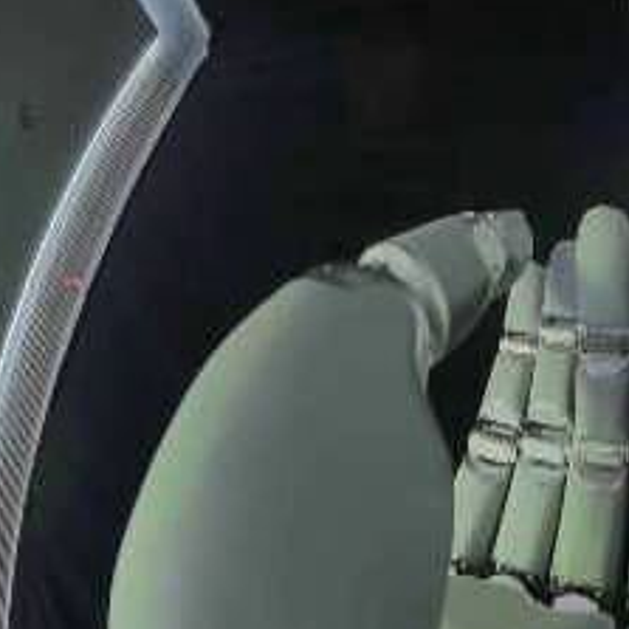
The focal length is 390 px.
For this image, determine the depth of point (212, 142). -> From the lens, point (212, 142) is about 1.4 metres away.
Say the depth of point (170, 322). -> Seen from the camera, point (170, 322) lies at a depth of 1.2 metres.
Quick one: depth of point (80, 289)? -> The camera sees point (80, 289) at a depth of 1.6 metres.
I need the actual distance from point (170, 322) to point (289, 119), not the on-screen one. -> Point (170, 322) and point (289, 119) are 0.6 metres apart.
the depth at point (289, 119)? -> Point (289, 119) lies at roughly 1.2 metres from the camera.
What distance separates point (108, 55) from the camera? -> From the lens, point (108, 55) is about 1.5 metres away.
